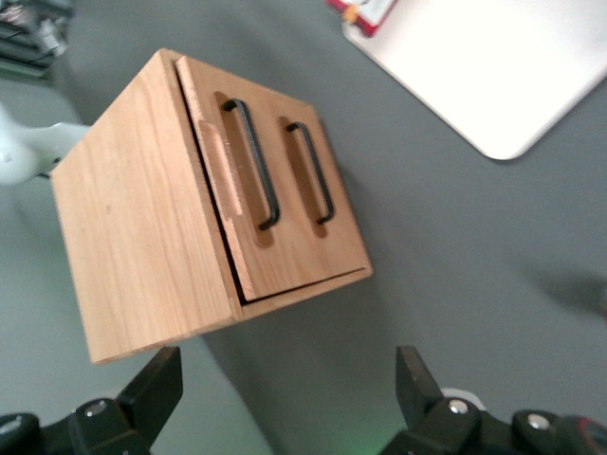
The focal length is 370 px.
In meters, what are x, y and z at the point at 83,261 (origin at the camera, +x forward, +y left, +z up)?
(0.566, 0.350, -0.052)

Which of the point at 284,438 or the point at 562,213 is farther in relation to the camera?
the point at 284,438

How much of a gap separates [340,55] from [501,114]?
11.81 inches

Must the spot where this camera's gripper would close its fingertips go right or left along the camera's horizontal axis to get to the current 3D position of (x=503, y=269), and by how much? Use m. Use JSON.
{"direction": "right", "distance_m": 0.302}

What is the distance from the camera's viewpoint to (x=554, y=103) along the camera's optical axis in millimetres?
489

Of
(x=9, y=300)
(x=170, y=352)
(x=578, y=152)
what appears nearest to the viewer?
(x=170, y=352)

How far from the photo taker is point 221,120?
44.4 centimetres

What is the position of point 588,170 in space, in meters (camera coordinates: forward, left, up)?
(0.477, -0.370, 0.076)

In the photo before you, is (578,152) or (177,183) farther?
(578,152)

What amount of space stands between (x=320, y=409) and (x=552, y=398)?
42.8 cm

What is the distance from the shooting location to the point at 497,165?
0.536m

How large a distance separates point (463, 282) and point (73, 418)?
0.575 metres

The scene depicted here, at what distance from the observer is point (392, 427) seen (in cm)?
67.1

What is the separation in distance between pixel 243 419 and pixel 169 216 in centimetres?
68.0

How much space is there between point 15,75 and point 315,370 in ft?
4.430

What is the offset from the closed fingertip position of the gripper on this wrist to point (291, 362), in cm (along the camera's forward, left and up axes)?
(64.2, 2.6, -24.1)

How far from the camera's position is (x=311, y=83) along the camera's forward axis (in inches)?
27.79

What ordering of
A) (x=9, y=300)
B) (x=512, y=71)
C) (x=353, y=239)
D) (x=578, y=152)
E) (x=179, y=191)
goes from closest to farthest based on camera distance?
(x=179, y=191) < (x=578, y=152) < (x=512, y=71) < (x=353, y=239) < (x=9, y=300)

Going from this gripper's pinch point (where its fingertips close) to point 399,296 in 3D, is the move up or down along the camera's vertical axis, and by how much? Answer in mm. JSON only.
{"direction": "down", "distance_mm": 67}

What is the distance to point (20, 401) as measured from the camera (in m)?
0.731

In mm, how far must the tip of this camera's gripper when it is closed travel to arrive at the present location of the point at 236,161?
324

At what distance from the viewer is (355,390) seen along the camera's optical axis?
711mm

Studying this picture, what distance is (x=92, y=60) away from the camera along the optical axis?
1171mm

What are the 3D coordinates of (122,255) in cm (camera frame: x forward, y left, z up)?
(49.7, 25.3, -3.8)

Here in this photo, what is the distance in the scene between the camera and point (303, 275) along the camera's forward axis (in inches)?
19.31

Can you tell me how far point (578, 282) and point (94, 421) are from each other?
583mm

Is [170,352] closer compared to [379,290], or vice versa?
[170,352]
